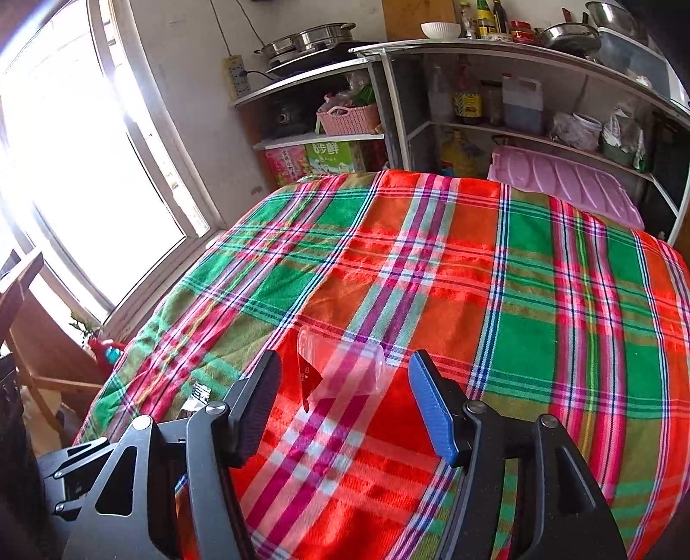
Is the surface at (177, 272) further back in the scene than the surface at (172, 136)? Return JSON.
Answer: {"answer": true}
Is the surface at (272, 228) nearer the camera than the surface at (431, 283) is? Return JSON.
Answer: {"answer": false}
What is the distance between the camera and the surface at (523, 147) (cm)? Return JSON.
Answer: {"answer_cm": 72.1}
Need depth of the surface at (287, 123) from the camera. Answer in cm. Return JSON.
Answer: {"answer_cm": 96.0}
What depth does the camera see the surface at (178, 268) at (cm)? Return JSON.
Answer: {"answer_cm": 106.1}
